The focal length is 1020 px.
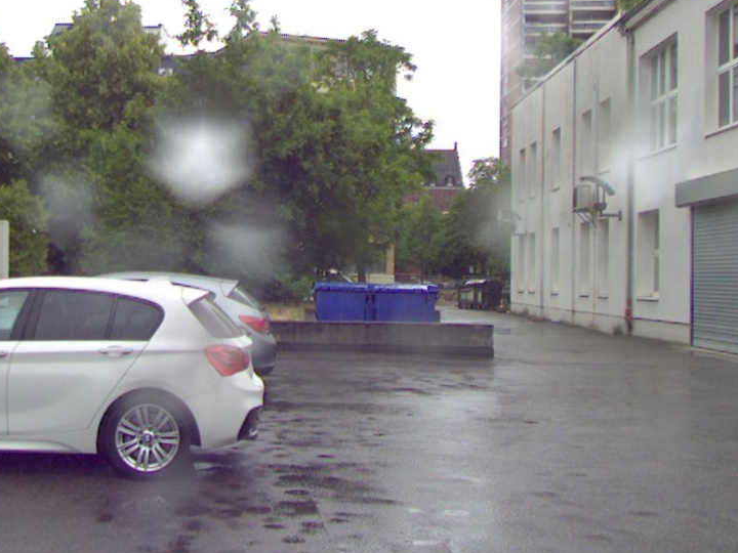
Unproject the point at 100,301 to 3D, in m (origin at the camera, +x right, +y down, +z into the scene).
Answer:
(-1.99, 0.18, 7.34)

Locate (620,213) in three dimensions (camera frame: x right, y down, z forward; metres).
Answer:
(7.06, -1.75, 30.92)

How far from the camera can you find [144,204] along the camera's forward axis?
26.3 metres

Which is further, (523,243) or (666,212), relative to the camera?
(523,243)

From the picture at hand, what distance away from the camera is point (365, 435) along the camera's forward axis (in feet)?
31.3

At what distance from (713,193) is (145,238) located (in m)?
13.3

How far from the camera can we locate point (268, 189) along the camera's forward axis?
87.3 feet

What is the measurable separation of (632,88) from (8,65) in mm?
24628

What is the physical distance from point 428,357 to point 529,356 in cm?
286

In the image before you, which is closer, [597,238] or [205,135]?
[205,135]

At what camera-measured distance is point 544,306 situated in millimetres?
39913

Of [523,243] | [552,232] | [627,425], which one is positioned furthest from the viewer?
[523,243]

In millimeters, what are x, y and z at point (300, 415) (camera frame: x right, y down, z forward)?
(-749, 1428, 10911)

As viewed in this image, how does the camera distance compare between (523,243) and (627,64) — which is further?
(523,243)

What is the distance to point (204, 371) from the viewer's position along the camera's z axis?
736 centimetres

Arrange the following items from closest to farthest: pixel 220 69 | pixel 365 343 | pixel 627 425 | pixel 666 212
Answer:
pixel 627 425, pixel 365 343, pixel 220 69, pixel 666 212

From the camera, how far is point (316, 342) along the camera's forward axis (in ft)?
59.0

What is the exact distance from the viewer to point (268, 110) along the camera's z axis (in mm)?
26628

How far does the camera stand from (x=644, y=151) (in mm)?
29488

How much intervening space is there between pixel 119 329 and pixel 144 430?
0.73 meters

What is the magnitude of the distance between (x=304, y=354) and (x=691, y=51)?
543 inches

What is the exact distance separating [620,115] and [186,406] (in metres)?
25.6

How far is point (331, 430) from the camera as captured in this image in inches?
392
